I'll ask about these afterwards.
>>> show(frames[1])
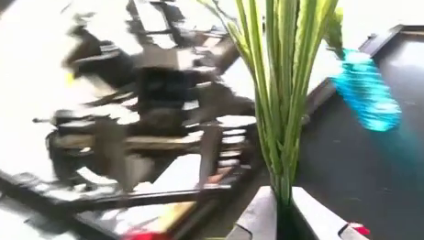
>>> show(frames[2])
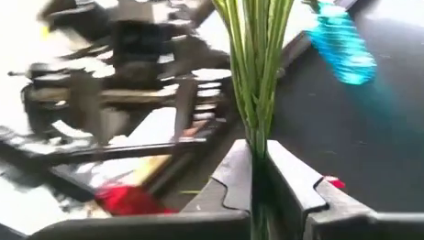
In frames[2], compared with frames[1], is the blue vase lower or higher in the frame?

higher

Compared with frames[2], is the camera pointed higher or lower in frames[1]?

higher

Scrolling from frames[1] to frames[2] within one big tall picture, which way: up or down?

down

